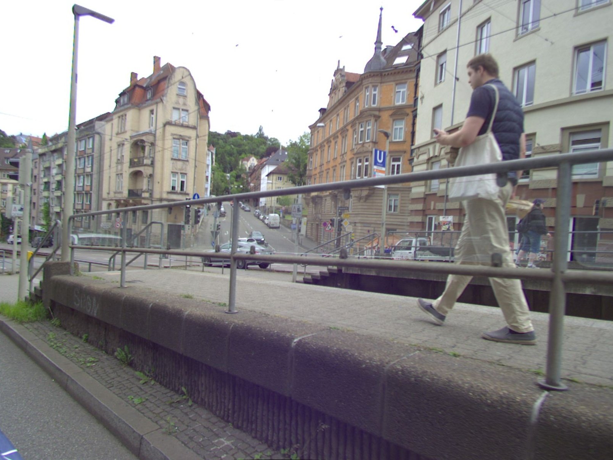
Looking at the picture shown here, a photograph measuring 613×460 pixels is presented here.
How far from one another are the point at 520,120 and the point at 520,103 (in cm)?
9

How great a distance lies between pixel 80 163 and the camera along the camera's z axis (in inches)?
2297

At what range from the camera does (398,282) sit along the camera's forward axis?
1127cm

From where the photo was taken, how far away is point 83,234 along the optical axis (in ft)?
186

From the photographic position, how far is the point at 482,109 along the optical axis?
7.51 ft

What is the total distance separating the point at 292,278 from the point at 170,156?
31199 millimetres

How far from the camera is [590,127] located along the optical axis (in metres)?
17.0

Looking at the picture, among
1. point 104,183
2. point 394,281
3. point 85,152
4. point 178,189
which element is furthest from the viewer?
point 85,152

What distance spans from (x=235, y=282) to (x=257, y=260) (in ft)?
16.6

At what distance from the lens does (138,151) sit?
148 ft

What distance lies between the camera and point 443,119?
2542mm

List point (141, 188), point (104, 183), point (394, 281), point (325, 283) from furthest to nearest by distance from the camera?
point (104, 183) > point (141, 188) > point (325, 283) > point (394, 281)

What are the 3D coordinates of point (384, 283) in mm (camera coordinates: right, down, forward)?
(2300, 1557, 11638)

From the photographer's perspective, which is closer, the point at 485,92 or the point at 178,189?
the point at 485,92

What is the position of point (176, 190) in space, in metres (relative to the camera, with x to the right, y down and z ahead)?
(-14.59, -4.23, 41.70)

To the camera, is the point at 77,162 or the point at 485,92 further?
the point at 77,162

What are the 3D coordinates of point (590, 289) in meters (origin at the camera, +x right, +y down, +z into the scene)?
(5.50, 1.13, 7.82)

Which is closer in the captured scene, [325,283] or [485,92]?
[485,92]

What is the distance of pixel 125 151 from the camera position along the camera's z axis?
45241 millimetres

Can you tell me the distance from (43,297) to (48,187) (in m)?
75.5

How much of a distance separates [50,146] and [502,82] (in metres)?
89.6

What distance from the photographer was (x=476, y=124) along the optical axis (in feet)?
7.45

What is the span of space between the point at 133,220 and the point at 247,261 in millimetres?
34219
